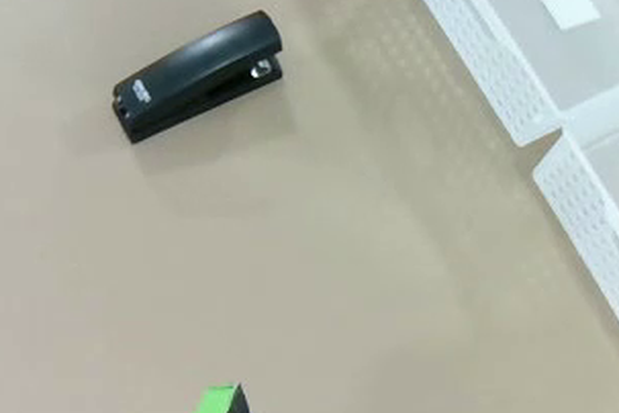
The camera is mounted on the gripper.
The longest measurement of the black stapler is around one hundred nineteen millimetres.
